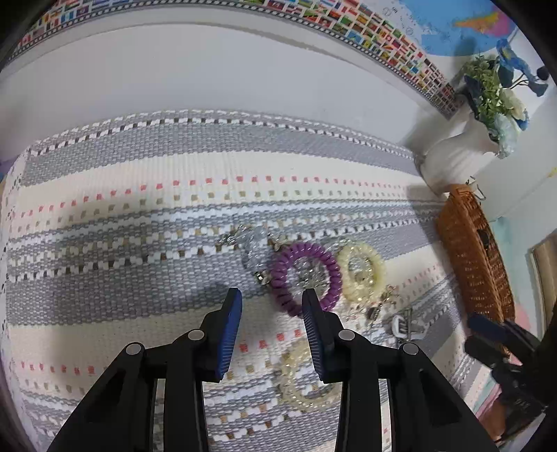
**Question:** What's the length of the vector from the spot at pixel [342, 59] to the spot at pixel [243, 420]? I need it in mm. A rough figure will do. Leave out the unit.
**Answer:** 330

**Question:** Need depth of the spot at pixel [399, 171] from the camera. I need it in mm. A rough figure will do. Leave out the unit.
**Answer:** 285

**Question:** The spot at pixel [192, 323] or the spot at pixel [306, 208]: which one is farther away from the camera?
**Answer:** spot at pixel [306, 208]

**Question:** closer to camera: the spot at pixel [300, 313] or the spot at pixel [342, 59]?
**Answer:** spot at pixel [300, 313]

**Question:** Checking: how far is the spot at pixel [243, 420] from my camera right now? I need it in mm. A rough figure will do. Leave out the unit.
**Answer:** 95

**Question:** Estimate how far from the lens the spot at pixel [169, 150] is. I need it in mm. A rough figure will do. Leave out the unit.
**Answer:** 154

